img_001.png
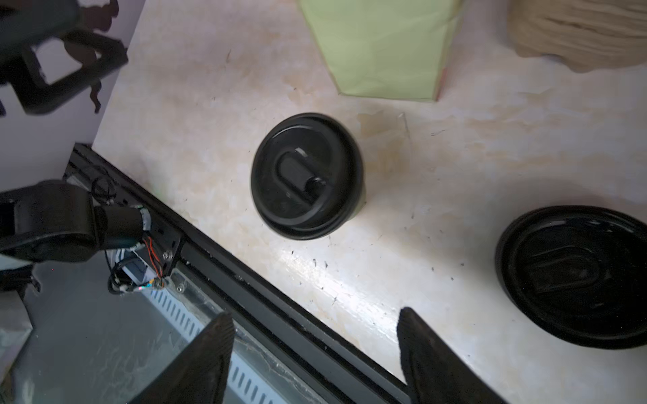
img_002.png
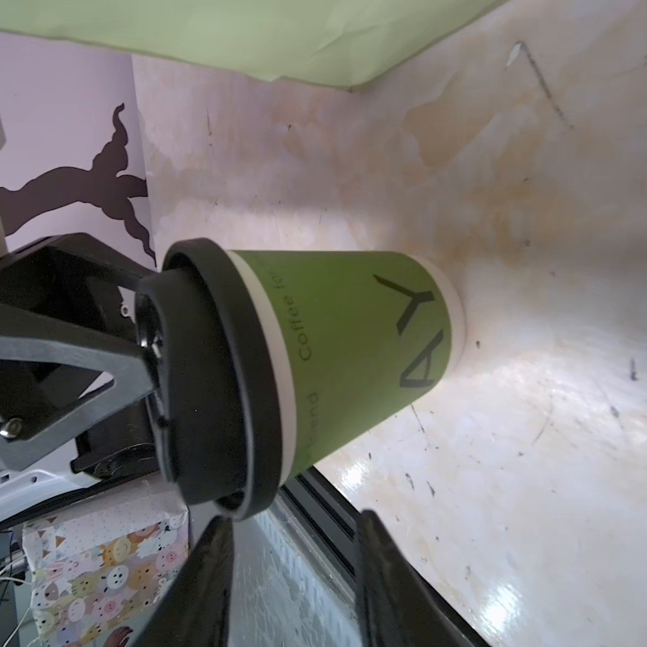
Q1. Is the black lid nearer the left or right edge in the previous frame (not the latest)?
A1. right

